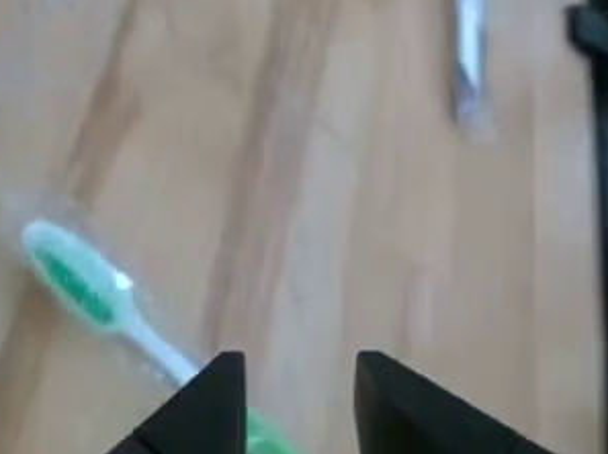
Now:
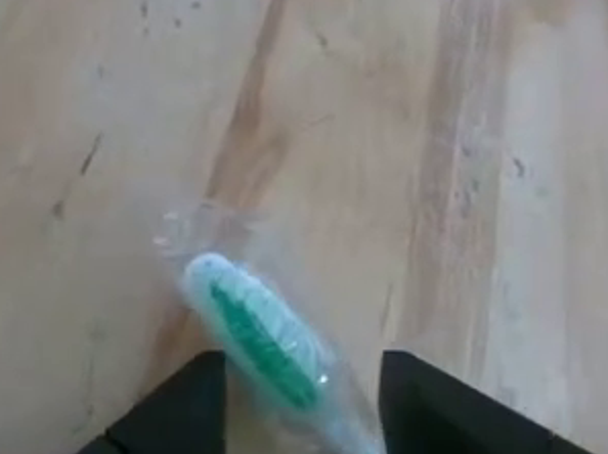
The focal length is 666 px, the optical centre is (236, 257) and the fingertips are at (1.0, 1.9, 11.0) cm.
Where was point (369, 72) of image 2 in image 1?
[210, 48]
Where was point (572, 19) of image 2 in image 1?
out of view
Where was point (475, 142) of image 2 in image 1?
[293, 103]
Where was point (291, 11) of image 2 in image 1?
[148, 0]
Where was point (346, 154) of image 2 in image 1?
[186, 116]
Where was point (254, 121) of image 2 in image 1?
[112, 97]
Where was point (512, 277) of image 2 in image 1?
[310, 210]
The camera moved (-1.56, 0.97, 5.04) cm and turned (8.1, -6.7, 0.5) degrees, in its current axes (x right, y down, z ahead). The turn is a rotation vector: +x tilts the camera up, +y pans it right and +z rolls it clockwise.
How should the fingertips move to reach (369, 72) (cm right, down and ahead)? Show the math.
In image 1: (210, 48)
Lens distortion: small
With the camera's turn undone = (210, 48) rotated by (-8.1, 6.7, -0.5) degrees = (286, 147)
Shift in x = 286 − 369 = -83 px
Pixels from centre = 286 − 236 = 50 px
Depth = (focal length × move right − pixels from centre × move ahead) ÷ shift = (666 × (-1.56) − 50 × 5.04) ÷ (-83) = (-1038.96 − 252) ÷ (-83) = -1290.96 ÷ (-83) = 15.6 cm
Right of the camera = (x − centre x) × depth ÷ focal length = (369 − 236) × 15.6 ÷ 666 = 3.1 cm
Down from the camera = (y − centre y) × depth ÷ focal length = (72 − 257) × 15.6 ÷ 666 = -4.3 cm
Offset = (right, down, depth) − fingertips = (3.1, -4.3, 15.6) − (1.0, 1.9, 11.0) = (2.1, -6.2, 4.6) cm
Is that point where the fingertips would close? no
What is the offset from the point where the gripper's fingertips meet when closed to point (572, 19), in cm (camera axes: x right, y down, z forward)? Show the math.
In image 1: out of view, so can't triangulate
Estimated depth ≈ 20.3 cm
Right of the camera ≈ 10.3 cm
Down from the camera ≈ -7.4 cm
Offset = (right, down, depth) − fingertips = (10.3, -7.4, 20.3) − (1.0, 1.9, 11.0) = (9.3, -9.3, 9.3) cm
Is that point where the fingertips would close? no
